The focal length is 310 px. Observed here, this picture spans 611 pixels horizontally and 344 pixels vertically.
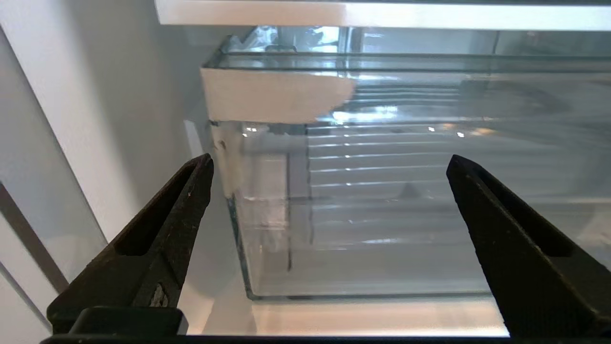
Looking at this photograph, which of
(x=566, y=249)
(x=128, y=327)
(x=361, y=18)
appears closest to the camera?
(x=128, y=327)

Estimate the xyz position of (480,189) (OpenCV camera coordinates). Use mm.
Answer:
(56, 7, 99)

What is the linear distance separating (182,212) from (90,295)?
3.2 centimetres

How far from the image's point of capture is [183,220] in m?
0.091

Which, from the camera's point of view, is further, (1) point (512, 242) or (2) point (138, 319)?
(1) point (512, 242)

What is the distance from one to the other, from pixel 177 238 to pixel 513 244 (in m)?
0.092

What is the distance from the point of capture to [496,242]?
9.0 cm

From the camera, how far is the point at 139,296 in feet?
0.214

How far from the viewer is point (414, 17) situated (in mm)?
104

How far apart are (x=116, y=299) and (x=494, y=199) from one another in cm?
10.2

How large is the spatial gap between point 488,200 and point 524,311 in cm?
3.2

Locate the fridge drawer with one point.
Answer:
(382,200)

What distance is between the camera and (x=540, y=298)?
0.073m

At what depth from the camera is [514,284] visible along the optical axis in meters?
0.081

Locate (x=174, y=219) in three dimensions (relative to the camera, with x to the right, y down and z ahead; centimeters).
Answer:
(-3.7, 1.4, 8.6)

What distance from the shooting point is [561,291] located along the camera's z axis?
67mm

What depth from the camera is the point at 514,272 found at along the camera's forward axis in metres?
0.082
